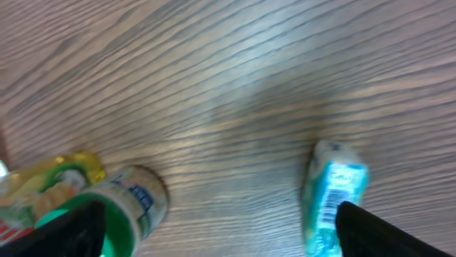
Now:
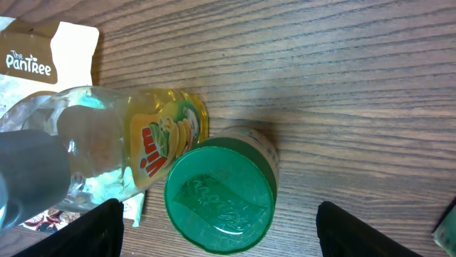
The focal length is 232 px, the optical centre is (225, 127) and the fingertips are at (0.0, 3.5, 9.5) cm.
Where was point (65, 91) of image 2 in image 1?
out of view
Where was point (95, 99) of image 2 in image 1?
out of view
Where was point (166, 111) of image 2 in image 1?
[26, 188]
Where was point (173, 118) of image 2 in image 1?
[38, 190]
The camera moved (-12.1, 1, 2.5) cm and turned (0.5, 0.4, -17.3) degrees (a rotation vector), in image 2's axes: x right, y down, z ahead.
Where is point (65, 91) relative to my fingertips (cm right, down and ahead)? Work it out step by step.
Match in image 1: out of view, so can't triangulate
Estimated depth ≈ 10.5 cm
Right of the camera = (x − centre x) × depth / focal length = (65 − 225) × 10.5 / 232 = -7.2 cm
Down from the camera = (y − centre y) × depth / focal length = (91 − 127) × 10.5 / 232 = -1.6 cm
Offset = (right, down, depth) − fingertips = (-7.2, -1.6, 10.5) − (0.0, 3.5, 9.5) = (-7.2, -5.1, 1.0) cm
Would the fingertips close on that exact spot? no
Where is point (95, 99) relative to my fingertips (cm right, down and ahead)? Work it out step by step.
Match in image 1: out of view, so can't triangulate
Estimated depth ≈ 10.6 cm
Right of the camera = (x − centre x) × depth / focal length = (95 − 225) × 10.6 / 232 = -5.9 cm
Down from the camera = (y − centre y) × depth / focal length = (99 − 127) × 10.6 / 232 = -1.3 cm
Offset = (right, down, depth) − fingertips = (-5.9, -1.3, 10.6) − (0.0, 3.5, 9.5) = (-5.9, -4.8, 1.1) cm
Would the fingertips close on that exact spot? no
